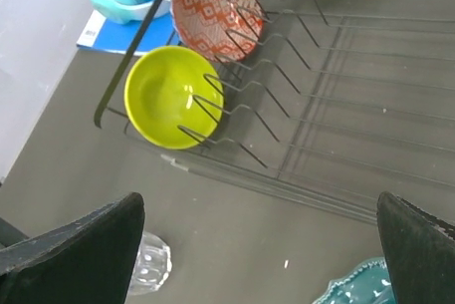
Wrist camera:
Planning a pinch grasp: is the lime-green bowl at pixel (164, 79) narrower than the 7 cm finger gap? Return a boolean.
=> False
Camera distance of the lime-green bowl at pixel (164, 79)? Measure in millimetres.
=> Around 436 mm
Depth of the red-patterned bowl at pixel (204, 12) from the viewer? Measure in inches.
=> Around 18.1 in
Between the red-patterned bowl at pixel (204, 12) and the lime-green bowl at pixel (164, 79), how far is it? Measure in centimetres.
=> Around 9.6 cm
